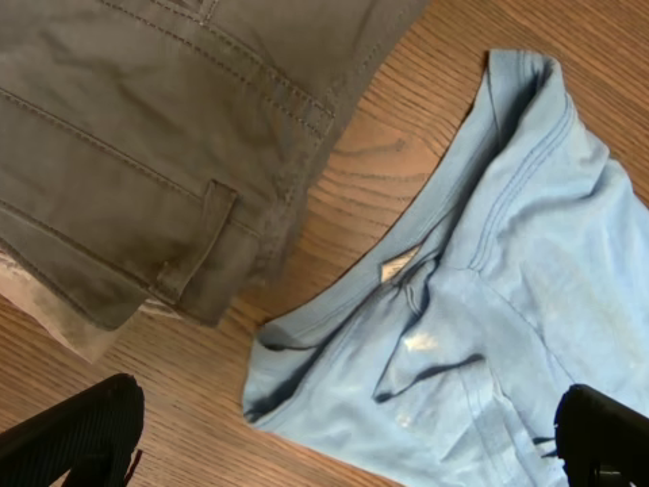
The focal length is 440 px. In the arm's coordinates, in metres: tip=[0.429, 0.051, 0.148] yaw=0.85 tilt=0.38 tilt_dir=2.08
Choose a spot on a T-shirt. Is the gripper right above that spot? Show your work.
T-shirt: pixel (523, 292)
Where the gripper would land: (316, 276)
Error right in the picture ≈ 0.123 m
Error up in the picture ≈ -0.011 m
Picture right, in the arm's axes = (cos(yaw), sin(yaw)) = (cos(0.85), sin(0.85)) = (0.660, 0.751)
Picture up, in the arm's axes = (-sin(yaw), cos(yaw)) = (-0.751, 0.660)
Move = error right · picture right + error up · picture up = 0.123 · (0.660, 0.751) + (-0.011) · (-0.751, 0.660) = (0.089, 0.085) m
Goal = tip + move = (0.429, 0.051) + (0.089, 0.085) = (0.518, 0.136) m
Length of the move = √(0.089² + 0.085²) = 0.123 m
Lined up (within 0.02 m)? 0.123 ≥ 0.02, so no
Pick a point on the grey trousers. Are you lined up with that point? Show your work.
Grey trousers: pixel (133, 121)
Where the gripper would land: (316, 276)
Error right in the picture ≈ -0.068 m
Error up in the picture ≈ 0.070 m
Picture right, in the arm's axes = (cos(yaw), sin(yaw)) = (cos(0.85), sin(0.85)) = (0.660, 0.751)
Picture up, in the arm's axes = (-sin(yaw), cos(yaw)) = (-0.751, 0.660)
Move = error right · picture right + error up · picture up = -0.068 · (0.660, 0.751) + 0.070 · (-0.751, 0.660) = (-0.097, -0.005) m
Goal = tip + move = (0.429, 0.051) + (-0.097, -0.005) = (0.332, 0.046) m
Length of the move = √((-0.097)² + (-0.005)²) = 0.097 m
Lined up (within 0.02 m)? 0.097 ≥ 0.02, so no
